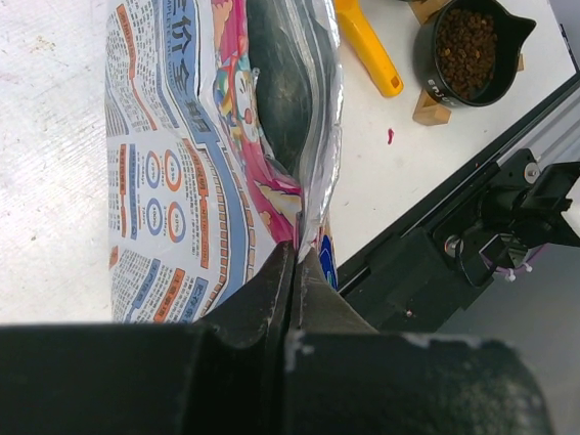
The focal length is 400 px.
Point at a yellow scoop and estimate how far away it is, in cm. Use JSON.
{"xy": [352, 23], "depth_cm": 41.9}
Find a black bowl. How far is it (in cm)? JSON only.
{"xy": [514, 29], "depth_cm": 47.4}
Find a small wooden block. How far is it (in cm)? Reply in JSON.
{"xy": [430, 113], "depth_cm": 46.9}
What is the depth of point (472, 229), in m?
0.53
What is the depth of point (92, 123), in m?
0.38
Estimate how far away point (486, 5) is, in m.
0.47
